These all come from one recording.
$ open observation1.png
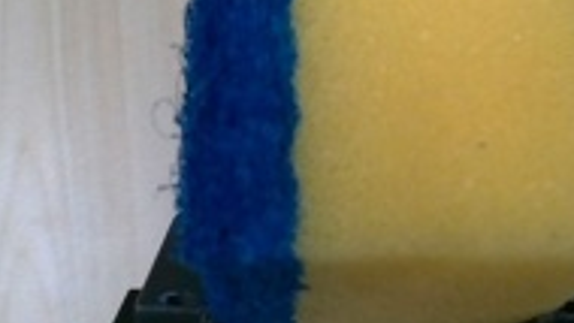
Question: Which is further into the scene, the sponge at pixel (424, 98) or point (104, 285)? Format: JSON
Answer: {"answer": "point (104, 285)"}

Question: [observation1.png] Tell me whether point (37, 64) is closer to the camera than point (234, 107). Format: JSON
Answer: {"answer": false}

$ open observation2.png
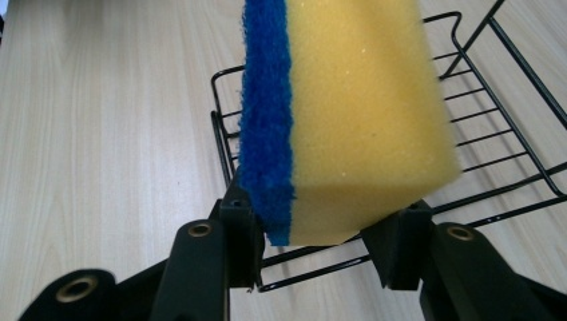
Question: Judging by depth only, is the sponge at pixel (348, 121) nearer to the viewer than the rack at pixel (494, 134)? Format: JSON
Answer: {"answer": true}

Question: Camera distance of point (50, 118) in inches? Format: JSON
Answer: {"answer_in": 10.6}

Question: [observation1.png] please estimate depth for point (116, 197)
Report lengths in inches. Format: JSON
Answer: {"answer_in": 8.9}

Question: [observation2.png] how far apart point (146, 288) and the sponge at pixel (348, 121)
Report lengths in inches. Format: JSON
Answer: {"answer_in": 2.2}

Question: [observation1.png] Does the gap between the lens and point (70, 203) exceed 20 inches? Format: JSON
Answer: {"answer": false}

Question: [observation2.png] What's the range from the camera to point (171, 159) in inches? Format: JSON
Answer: {"answer_in": 9.6}

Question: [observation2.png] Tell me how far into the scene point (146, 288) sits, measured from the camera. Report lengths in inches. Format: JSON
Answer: {"answer_in": 2.5}

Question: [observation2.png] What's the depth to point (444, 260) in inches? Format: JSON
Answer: {"answer_in": 2.4}

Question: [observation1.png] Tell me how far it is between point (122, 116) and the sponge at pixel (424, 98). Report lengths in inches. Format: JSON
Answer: {"answer_in": 8.2}

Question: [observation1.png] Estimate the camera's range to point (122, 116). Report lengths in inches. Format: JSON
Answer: {"answer_in": 9.4}

